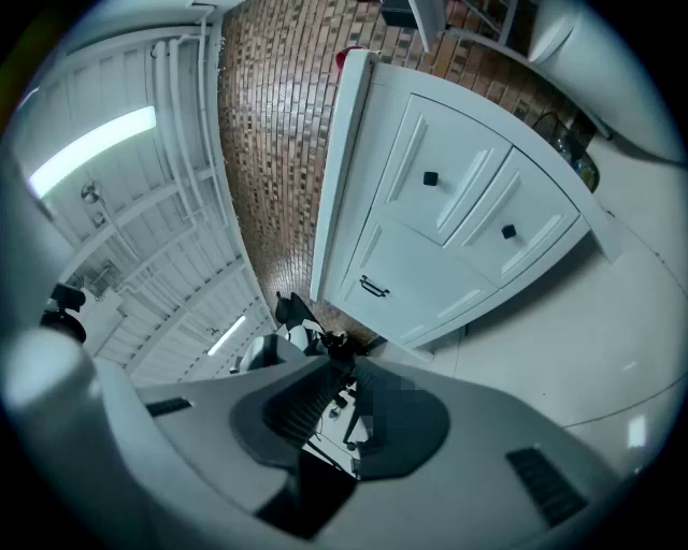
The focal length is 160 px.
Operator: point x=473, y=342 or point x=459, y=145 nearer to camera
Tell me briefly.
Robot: Comparing point x=473, y=342 and point x=459, y=145, the smaller distance from the camera belongs to point x=459, y=145.
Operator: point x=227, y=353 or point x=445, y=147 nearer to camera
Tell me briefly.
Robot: Comparing point x=227, y=353 and point x=445, y=147, the smaller distance from the camera belongs to point x=445, y=147.
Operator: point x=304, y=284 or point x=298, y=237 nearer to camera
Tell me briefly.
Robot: Comparing point x=304, y=284 and point x=298, y=237, the smaller distance from the camera belongs to point x=298, y=237.
